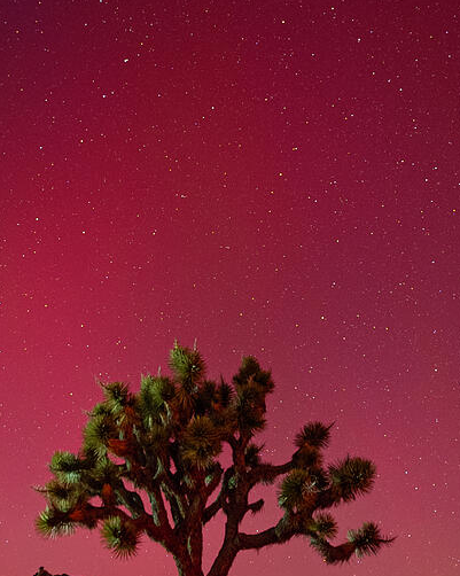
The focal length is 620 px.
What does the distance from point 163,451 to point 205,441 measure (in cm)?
104

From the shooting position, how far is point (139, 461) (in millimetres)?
12335

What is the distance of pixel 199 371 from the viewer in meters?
13.1

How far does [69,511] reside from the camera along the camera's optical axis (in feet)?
38.9

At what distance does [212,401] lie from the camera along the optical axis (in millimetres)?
12813

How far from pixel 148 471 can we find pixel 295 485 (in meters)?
2.94

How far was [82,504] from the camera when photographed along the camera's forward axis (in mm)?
12020

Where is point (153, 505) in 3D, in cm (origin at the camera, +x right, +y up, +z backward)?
(-150, -433, -1171)

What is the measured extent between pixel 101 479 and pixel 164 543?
71.8 inches

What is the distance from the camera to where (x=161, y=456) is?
1204 centimetres

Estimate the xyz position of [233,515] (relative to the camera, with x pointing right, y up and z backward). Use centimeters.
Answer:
(7, -459, -1197)

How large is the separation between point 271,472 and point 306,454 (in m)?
0.91

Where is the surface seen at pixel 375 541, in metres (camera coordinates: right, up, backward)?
(2.92, -5.18, -12.34)

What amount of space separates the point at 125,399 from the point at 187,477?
2.03 metres

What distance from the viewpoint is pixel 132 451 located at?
1203 centimetres

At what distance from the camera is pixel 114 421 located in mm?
12278

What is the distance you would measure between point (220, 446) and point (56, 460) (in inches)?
137

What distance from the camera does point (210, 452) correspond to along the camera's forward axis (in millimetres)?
11439
